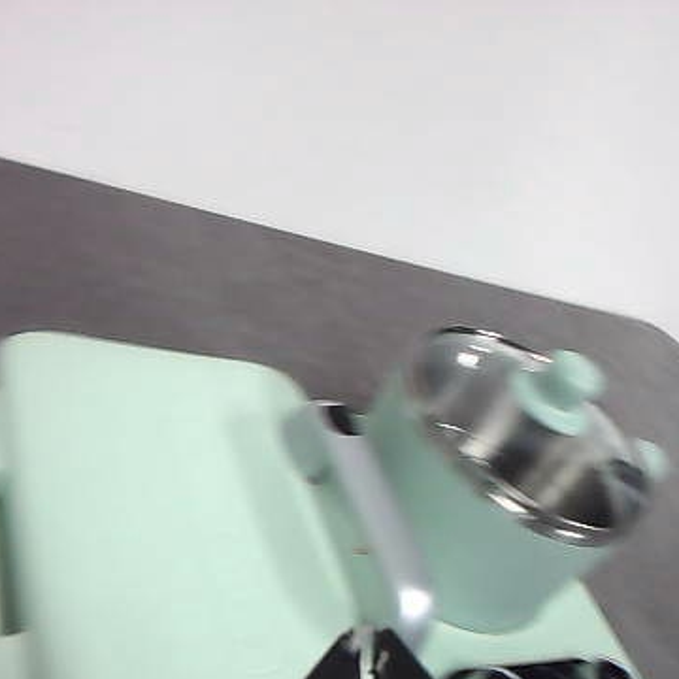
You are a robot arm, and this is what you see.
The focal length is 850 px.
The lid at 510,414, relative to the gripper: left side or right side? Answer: right
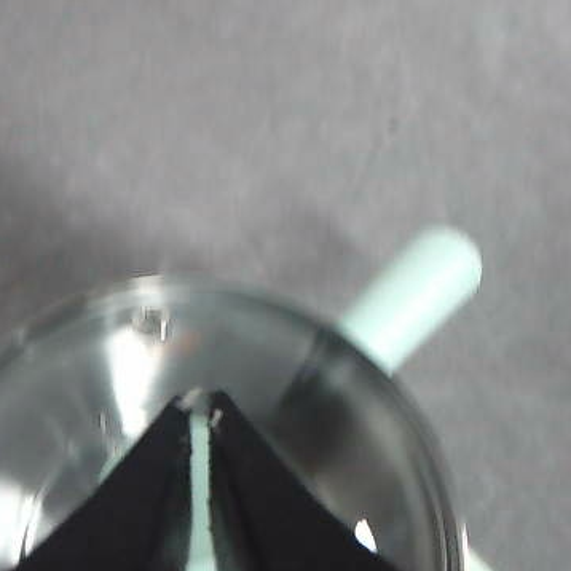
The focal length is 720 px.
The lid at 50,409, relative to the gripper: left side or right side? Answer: left
